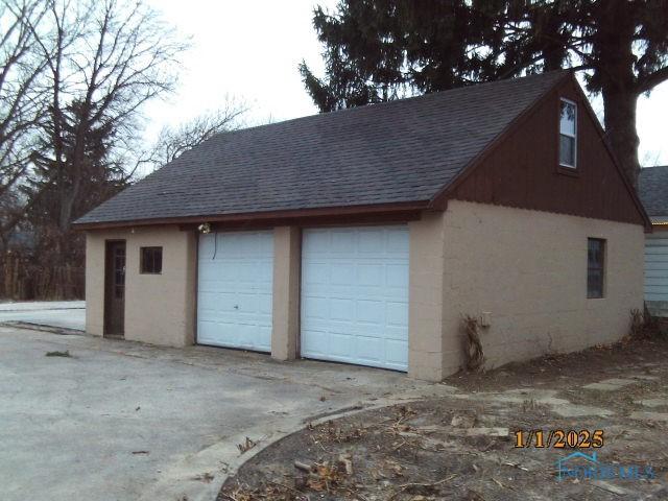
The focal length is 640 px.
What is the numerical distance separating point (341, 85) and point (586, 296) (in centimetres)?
1105

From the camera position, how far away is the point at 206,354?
11.9m

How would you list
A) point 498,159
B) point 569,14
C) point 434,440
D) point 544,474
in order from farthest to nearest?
point 569,14
point 498,159
point 434,440
point 544,474

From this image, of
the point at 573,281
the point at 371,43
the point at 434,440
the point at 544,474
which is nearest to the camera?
the point at 544,474

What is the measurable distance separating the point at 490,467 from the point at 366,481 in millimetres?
1045

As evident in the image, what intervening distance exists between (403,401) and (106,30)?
30.9 meters

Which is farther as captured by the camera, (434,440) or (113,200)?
(113,200)

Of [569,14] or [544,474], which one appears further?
[569,14]

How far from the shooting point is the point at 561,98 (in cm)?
1205

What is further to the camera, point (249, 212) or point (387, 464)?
point (249, 212)

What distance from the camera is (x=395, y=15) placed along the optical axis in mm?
16000

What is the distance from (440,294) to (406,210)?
131 centimetres

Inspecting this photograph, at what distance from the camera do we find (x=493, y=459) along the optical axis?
5.46 metres

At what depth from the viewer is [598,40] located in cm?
1551

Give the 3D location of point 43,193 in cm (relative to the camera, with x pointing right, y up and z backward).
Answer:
(-1606, 314, -3528)

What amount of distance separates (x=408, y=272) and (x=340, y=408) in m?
2.78

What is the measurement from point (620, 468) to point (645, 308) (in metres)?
11.1

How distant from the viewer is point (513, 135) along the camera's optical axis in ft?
34.9

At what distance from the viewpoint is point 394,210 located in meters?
9.21

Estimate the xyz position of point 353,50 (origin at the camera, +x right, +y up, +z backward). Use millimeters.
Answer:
(554, 5735, -18328)

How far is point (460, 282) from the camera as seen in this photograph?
31.2ft

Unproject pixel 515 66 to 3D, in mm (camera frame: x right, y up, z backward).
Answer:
(4780, 4862, -16859)

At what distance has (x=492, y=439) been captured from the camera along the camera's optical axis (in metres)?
5.96
